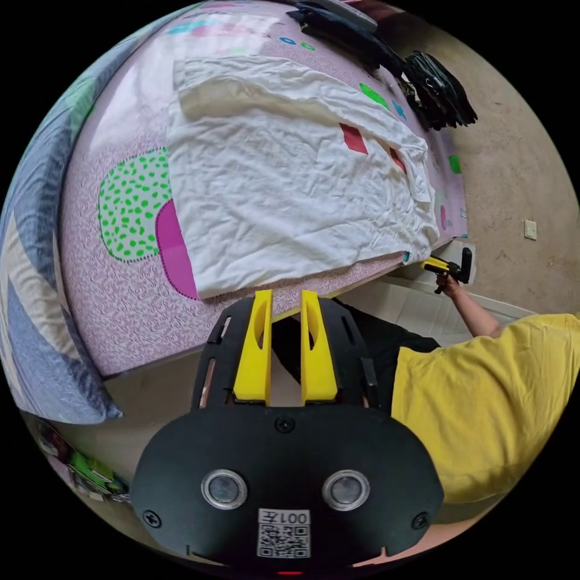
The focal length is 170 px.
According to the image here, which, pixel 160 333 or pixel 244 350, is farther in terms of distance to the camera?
pixel 160 333

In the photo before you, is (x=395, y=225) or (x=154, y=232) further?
(x=395, y=225)

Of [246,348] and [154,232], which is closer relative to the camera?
[246,348]

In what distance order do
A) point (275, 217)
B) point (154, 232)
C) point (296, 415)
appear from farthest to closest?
point (275, 217)
point (154, 232)
point (296, 415)

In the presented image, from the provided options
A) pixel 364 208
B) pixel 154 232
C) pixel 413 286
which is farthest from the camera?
pixel 413 286

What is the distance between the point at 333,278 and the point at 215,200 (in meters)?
0.18

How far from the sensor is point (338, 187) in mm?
214

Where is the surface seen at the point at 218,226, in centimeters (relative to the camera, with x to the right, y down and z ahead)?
(-7.4, -6.8, 15.1)

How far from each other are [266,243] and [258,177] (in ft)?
0.25

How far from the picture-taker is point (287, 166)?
0.17m

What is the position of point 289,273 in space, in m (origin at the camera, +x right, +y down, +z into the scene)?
(-0.004, -0.025, 0.193)

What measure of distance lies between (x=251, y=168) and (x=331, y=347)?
191 millimetres

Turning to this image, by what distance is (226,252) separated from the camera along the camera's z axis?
159 millimetres

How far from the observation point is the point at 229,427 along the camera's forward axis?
0.144 feet

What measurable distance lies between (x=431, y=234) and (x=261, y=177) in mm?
528

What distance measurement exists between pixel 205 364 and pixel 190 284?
0.11 meters

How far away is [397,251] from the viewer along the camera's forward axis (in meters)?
0.30

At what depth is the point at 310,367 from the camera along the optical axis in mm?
73

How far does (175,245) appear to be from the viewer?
0.455 feet

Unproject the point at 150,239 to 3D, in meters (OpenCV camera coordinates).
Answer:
(-0.138, -0.054, 0.124)

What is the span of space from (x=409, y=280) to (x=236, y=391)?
1475mm

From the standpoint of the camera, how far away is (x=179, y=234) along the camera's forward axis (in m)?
0.14

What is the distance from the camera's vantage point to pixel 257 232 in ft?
0.55
